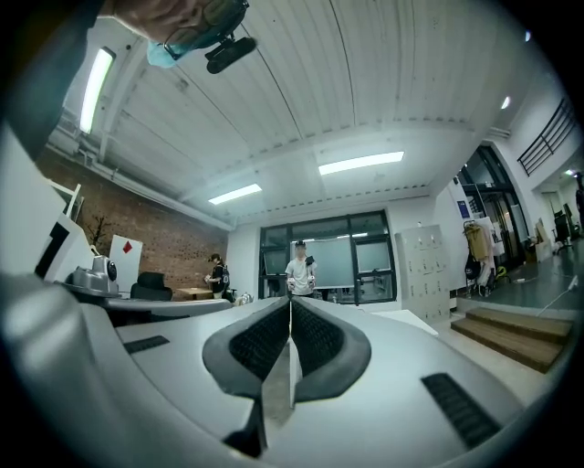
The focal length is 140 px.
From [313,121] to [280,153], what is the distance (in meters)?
0.595

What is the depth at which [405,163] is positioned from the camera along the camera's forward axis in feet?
6.271

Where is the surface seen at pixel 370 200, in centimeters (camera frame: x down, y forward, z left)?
(-68.8, 291.0, -178.3)

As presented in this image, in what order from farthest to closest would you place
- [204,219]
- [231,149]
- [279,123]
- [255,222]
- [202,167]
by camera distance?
[255,222] → [204,219] → [202,167] → [231,149] → [279,123]

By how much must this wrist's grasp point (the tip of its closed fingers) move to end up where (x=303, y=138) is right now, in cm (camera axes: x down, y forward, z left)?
(-129.6, 156.1, -15.3)

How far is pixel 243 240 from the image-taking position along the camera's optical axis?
4.002 m

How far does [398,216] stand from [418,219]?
0.483m

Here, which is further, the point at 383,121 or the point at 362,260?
the point at 362,260

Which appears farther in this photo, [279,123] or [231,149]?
[231,149]

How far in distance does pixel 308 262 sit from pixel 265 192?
181.2 cm

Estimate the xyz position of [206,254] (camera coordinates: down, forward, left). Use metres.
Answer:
(0.662, 3.417, 2.361)

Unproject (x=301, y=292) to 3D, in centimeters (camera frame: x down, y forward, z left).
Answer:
(95.7, 204.1, -13.9)

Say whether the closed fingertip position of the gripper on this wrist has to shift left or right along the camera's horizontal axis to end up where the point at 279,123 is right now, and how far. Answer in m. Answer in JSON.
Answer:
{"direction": "left", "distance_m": 0.153}

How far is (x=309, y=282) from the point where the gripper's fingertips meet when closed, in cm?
208.7

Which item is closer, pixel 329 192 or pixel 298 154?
pixel 298 154

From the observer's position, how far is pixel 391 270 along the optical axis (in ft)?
8.838

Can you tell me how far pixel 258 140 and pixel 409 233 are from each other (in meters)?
2.987

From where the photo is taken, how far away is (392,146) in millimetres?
1640

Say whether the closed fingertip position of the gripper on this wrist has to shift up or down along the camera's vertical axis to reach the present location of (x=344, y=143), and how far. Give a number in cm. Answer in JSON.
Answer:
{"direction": "up", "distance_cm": 113.8}

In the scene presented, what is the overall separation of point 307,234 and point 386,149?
2.679 m

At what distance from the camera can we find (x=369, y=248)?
3042 millimetres

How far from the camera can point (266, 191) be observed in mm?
2932

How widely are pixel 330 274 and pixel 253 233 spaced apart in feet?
7.921

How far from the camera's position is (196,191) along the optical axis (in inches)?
93.53

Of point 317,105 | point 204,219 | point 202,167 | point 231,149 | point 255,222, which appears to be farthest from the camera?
point 255,222

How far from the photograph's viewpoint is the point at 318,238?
11.790 feet

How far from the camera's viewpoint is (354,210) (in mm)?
3186
